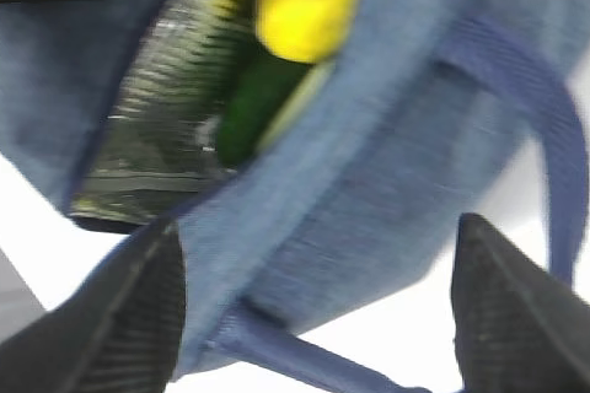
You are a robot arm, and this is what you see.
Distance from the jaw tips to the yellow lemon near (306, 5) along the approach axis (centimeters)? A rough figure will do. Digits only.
18

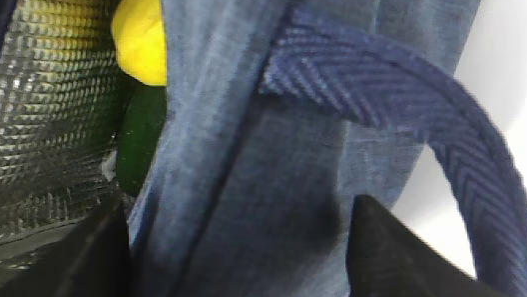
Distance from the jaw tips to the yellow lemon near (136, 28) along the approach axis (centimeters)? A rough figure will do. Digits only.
12

